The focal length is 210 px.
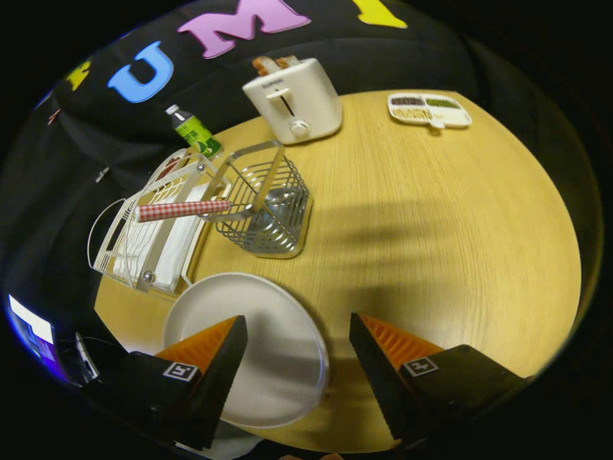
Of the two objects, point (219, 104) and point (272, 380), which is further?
point (219, 104)

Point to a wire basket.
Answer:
[268,204]

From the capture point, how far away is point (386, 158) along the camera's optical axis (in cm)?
26.1

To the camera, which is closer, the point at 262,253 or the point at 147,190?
the point at 262,253

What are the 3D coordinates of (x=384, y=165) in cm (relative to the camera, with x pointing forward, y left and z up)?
(25.6, -10.5, 10.1)

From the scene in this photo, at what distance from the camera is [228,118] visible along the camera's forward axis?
58.9 cm

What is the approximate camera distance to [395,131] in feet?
0.945

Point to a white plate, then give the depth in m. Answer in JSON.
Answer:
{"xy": [262, 332], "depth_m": 0.179}

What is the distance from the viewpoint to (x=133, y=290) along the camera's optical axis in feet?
1.040

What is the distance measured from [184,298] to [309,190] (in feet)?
0.744

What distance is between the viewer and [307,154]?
12.93 inches

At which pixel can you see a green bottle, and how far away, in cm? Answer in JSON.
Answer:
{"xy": [195, 132], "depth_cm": 38.4}

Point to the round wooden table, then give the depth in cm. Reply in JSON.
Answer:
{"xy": [428, 243], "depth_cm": 18.1}

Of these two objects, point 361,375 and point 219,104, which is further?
point 219,104

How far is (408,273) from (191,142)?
1.697 ft

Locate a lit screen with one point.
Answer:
(33,329)

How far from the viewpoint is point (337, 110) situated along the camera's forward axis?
0.317 metres

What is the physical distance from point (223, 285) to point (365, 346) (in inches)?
6.65

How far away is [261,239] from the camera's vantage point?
0.208 meters

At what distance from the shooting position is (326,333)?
16.7cm

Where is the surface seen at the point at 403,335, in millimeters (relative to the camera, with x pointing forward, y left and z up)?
(100, -58, -71)

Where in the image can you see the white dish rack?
(153, 236)

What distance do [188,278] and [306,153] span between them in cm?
29.1
